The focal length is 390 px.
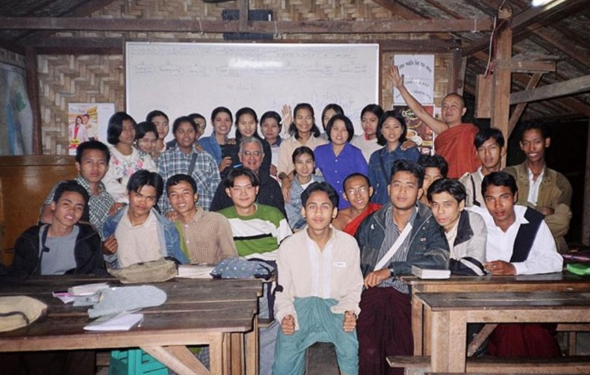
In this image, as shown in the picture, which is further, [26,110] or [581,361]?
[26,110]

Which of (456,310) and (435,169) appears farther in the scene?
(435,169)

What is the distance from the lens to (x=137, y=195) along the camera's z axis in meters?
3.00

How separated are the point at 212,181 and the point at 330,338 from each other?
7.43 feet

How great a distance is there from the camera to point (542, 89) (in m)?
4.18

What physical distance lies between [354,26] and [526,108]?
168 inches

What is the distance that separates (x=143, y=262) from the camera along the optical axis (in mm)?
2630

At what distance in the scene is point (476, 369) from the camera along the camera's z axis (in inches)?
93.5

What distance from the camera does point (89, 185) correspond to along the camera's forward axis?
3652mm

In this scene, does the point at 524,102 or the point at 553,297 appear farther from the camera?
the point at 524,102

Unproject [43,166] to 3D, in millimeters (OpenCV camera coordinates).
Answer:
(-2969, -244, 4617)

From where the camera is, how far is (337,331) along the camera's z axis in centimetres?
261

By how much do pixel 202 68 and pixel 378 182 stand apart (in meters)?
3.26

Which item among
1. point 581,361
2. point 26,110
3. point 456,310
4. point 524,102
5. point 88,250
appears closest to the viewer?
point 456,310

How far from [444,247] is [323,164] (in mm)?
1797

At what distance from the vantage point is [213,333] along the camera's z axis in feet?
6.01

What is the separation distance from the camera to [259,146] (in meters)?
3.84

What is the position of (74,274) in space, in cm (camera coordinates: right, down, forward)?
(-163, 64, 288)

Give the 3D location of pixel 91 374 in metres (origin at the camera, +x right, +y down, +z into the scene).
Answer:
(-1.49, 1.37, 2.84)

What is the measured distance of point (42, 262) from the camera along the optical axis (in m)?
2.87

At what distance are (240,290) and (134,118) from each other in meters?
4.30

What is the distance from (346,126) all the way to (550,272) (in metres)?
2.24

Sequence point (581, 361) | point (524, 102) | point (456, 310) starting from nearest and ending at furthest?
point (456, 310) → point (581, 361) → point (524, 102)
